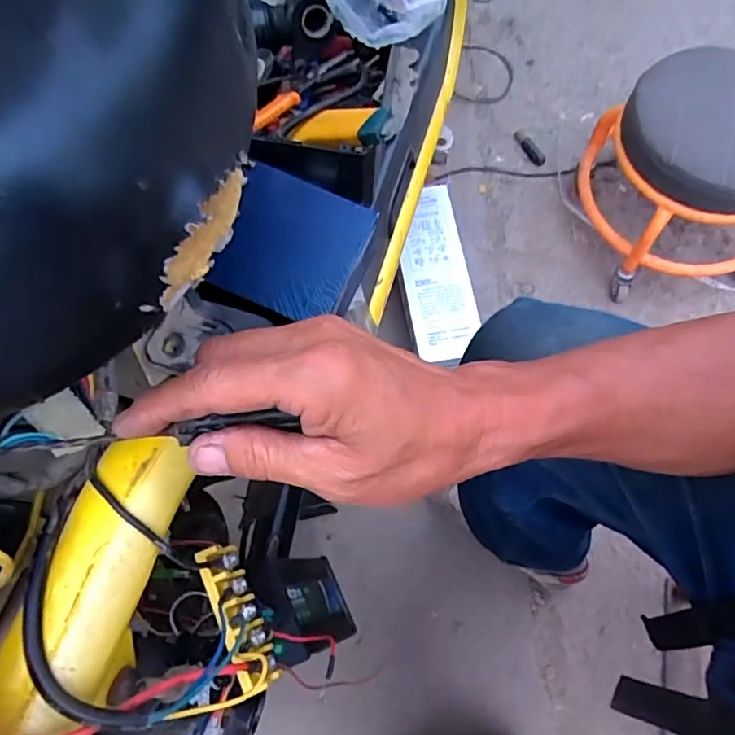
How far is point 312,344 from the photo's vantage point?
9.08 inches

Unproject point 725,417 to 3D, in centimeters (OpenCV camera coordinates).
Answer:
(19.8, 2.8, 29.5)

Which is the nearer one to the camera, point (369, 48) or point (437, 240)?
point (369, 48)

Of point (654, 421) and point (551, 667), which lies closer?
point (654, 421)

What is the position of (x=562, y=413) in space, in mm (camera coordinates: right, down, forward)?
(95, 23, 264)

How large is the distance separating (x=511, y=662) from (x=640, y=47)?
1.156 metres

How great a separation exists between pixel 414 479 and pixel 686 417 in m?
0.162

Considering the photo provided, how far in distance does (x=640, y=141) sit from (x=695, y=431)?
2.102ft

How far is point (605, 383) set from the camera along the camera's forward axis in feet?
0.915

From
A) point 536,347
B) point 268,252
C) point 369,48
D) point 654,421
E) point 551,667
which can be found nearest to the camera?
point 654,421

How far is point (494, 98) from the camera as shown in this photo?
1.091 meters

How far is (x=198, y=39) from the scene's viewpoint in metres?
0.219

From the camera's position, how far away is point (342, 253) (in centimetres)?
43.6

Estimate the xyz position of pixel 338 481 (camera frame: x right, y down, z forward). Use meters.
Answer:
(-0.012, 0.048, 0.232)

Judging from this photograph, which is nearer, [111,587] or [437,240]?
[111,587]

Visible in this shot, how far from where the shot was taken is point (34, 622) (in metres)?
0.233

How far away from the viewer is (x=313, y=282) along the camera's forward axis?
42.7cm

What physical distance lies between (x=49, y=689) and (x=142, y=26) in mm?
247

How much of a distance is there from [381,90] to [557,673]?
2.457ft

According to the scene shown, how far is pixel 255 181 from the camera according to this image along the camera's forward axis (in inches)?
17.26

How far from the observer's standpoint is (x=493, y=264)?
94.7 cm

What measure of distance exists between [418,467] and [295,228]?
0.260 metres

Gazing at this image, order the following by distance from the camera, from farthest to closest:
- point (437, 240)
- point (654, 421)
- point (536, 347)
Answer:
point (437, 240), point (536, 347), point (654, 421)
